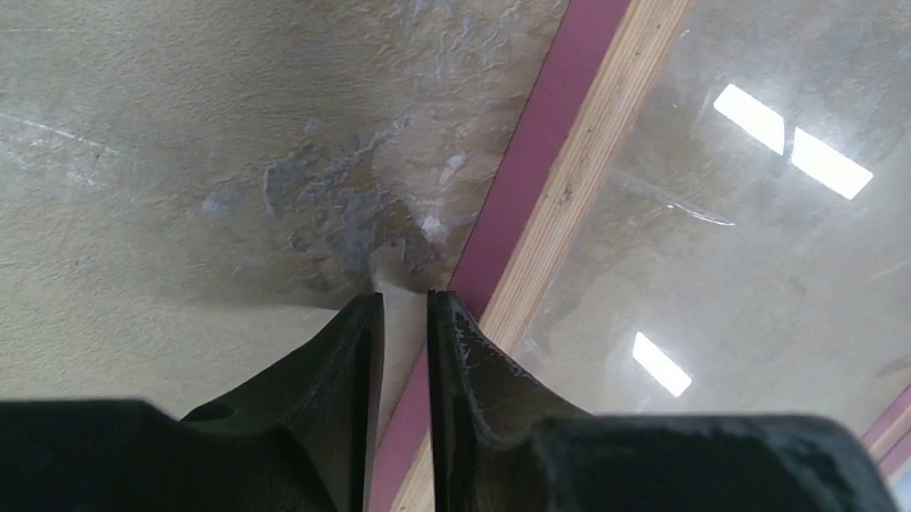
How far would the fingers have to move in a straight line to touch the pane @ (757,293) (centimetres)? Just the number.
14.9
